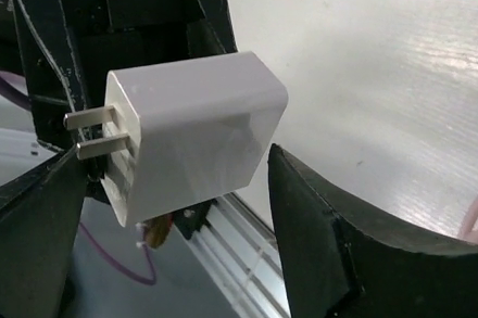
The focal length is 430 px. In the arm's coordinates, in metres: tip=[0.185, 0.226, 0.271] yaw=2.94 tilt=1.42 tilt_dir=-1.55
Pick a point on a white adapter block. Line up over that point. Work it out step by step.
White adapter block: at (200, 118)
Going straight down, the gripper lands at: (175, 156)
Offset right in the picture: about 0.026 m
Offset up in the picture: about 0.004 m
Picture right, in the arm's axes = (cos(yaw), sin(yaw)) = (cos(2.94), sin(2.94)) = (-0.980, 0.200)
Picture up, in the arm's axes = (-sin(yaw), cos(yaw)) = (-0.200, -0.980)
Move = offset right * picture right + offset up * picture up = 0.026 * (-0.980, 0.200) + 0.004 * (-0.200, -0.980) = (-0.026, 0.001) m
Target = tip + move = (0.185, 0.226) + (-0.026, 0.001) = (0.159, 0.227) m
Distance to move = sqrt((-0.026)^2 + 0.001^2) = 0.026 m
Already lined up (within 0.02 m)? 0.026 >= 0.02, so no
